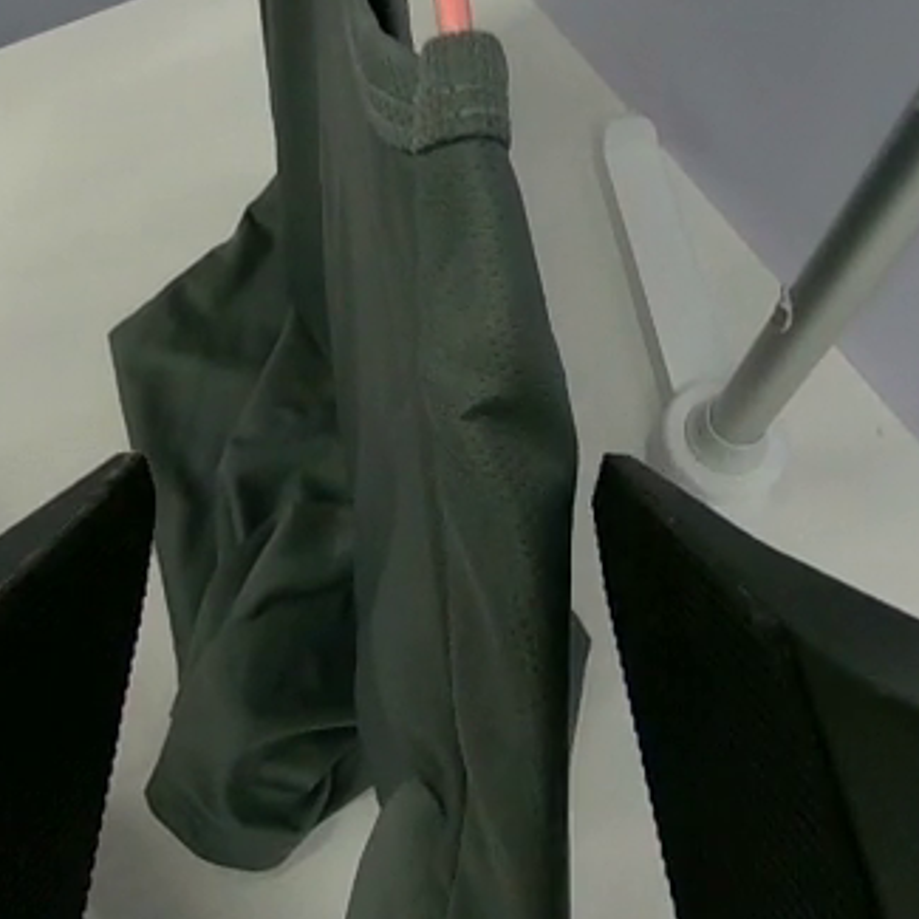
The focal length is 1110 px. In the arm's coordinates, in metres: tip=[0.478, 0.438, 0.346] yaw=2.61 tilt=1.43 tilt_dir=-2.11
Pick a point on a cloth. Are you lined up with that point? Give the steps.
Cloth: pixel (320, 496)
Spot straight below the gripper: (331, 818)
Gap right in the picture ≈ -0.007 m
Gap up in the picture ≈ 0.125 m
Picture right, in the arm's axes = (cos(yaw), sin(yaw)) = (cos(2.61), sin(2.61)) = (-0.862, 0.507)
Picture up, in the arm's axes = (-sin(yaw), cos(yaw)) = (-0.507, -0.862)
Move = gap right × picture right + gap up × picture up = -0.007 × (-0.862, 0.507) + 0.125 × (-0.507, -0.862) = (-0.057, -0.111) m
New position = tip + move = (0.478, 0.438) + (-0.057, -0.111) = (0.421, 0.327) m
Length of the move = √((-0.057)² + (-0.111)²) = 0.125 m
Lined up (within 0.02 m)? 0.125 ≥ 0.02, so no
